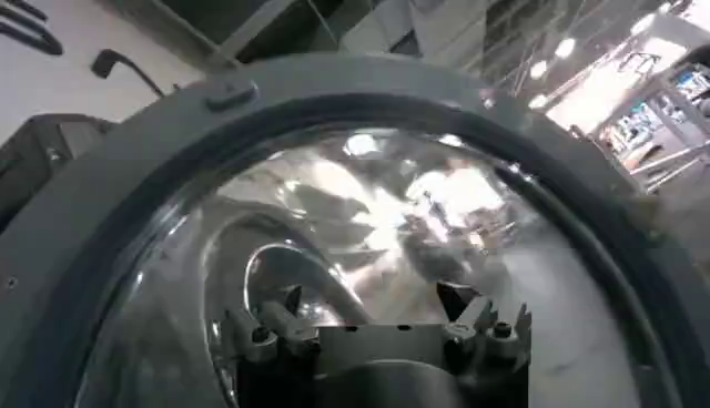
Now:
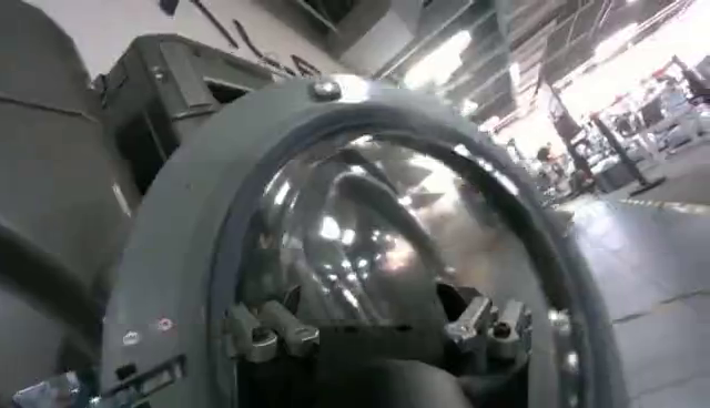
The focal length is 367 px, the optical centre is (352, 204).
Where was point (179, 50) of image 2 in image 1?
[82, 130]
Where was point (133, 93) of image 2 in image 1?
[23, 174]
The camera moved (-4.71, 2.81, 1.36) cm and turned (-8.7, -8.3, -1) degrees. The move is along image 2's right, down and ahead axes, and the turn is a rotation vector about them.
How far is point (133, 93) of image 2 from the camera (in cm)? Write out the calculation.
Same point in image 1: (23, 174)
Lens distortion: small
With the camera's turn undone = (23, 174) rotated by (8.7, 8.3, 1) degrees = (103, 118)
Parallax in x = 103 - 133 = -30 px
Pixels from centre = 103 - 352 = -249 px
Depth = (focal length * move right - pixels from centre * move ahead) / parallax = (367 * (-4.71) - (-249) * 1.36) / (-30) = (-1728.57 - (-338.64)) / (-30) = -1389.93 / (-30) = 46.3 cm
